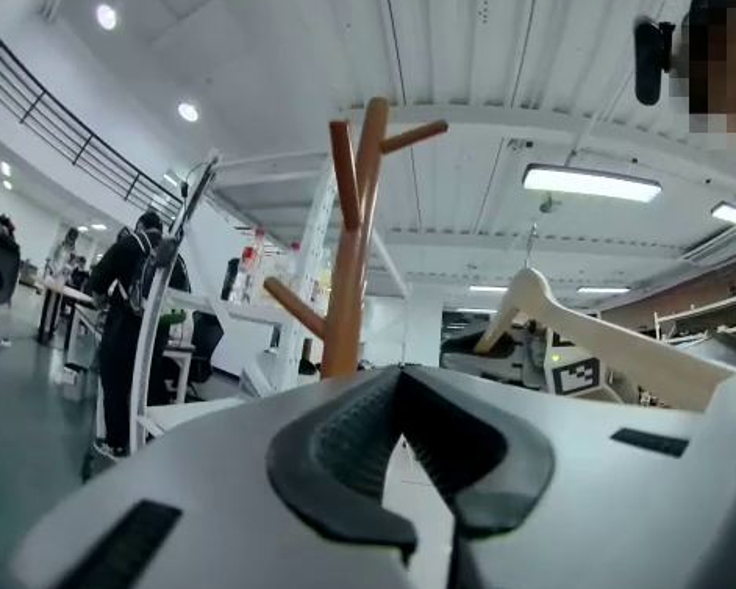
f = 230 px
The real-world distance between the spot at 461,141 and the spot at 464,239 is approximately 1.68 meters.
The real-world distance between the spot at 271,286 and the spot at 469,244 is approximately 3.16 meters.
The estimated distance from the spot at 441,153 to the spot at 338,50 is 1.11 meters.
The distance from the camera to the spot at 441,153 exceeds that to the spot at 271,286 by 1.43 meters.
